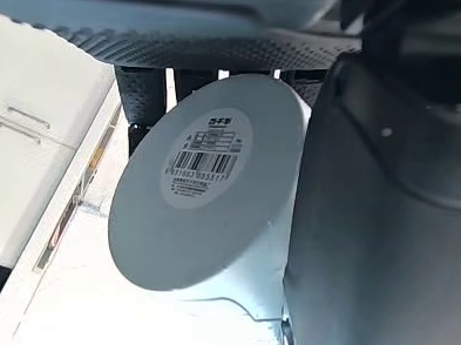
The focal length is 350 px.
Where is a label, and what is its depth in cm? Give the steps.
Position in the image: (209, 153)
Endpoints: (172, 204), (242, 111)
Size in the image = sqrt((242 - 172)^2 + (204 - 111)^2) = 116 px
True size ≈ 3.4 cm
Distance from the camera = focal length * true size / size in the image = 350 * 3.4 / 116 = 10.3 cm
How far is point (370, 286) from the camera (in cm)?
5.0
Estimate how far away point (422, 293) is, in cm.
4.7
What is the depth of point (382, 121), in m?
0.044
